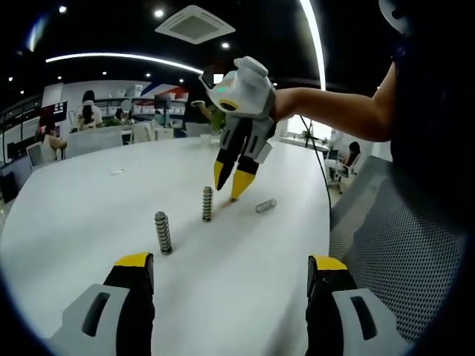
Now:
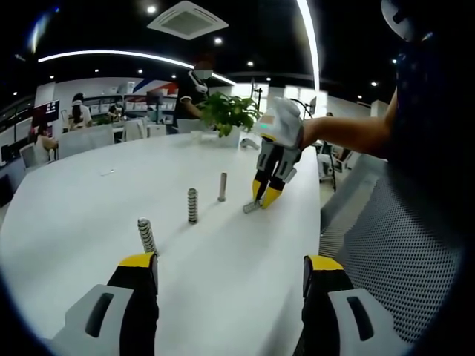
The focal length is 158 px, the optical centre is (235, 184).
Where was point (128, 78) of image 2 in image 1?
[136, 81]
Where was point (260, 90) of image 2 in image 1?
hidden
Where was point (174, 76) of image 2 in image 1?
[181, 81]
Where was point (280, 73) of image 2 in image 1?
[287, 78]
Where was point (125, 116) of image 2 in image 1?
[133, 119]
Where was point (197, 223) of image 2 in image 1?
[211, 221]
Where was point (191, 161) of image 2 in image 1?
[202, 163]
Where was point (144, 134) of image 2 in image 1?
[152, 137]
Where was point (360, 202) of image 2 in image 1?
[368, 202]
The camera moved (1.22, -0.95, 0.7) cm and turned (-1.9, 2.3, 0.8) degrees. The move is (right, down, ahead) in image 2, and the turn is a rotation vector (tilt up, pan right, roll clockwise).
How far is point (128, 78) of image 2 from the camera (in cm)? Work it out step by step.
In image 1: (136, 81)
Lens distortion: too large to triangulate
Estimated depth ~ 325.9 cm
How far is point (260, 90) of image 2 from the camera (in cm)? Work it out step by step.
In image 1: hidden, so can't triangulate
Estimated depth ~ 204.4 cm
